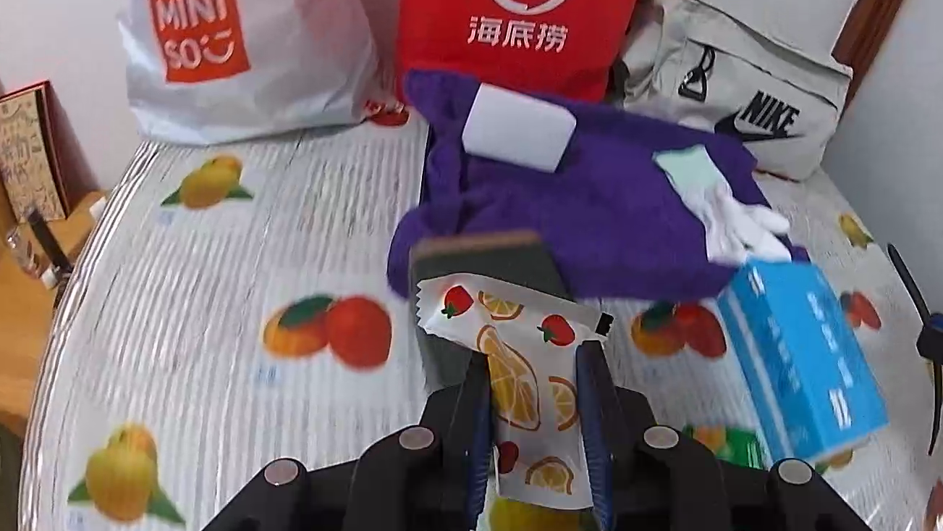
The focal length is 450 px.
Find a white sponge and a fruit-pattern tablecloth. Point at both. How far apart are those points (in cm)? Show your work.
White sponge: pixel (517, 127), depth ≈ 34.7 cm
Fruit-pattern tablecloth: pixel (203, 316), depth ≈ 22.8 cm
Gap in the image plane ≈ 24.5 cm
Depth gap = 34.7 - 22.8 = 11.9 cm
Distance = sqrt(gap in the image plane^2 + depth gap^2) = sqrt(24.5^2 + 11.9^2) = 27.2 cm
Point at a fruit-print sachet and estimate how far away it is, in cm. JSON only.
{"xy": [522, 374], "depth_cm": 11.3}
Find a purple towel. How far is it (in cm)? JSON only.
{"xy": [601, 201], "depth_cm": 38.7}
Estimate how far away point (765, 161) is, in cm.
51.0
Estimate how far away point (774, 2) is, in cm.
54.0
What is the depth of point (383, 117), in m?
0.409
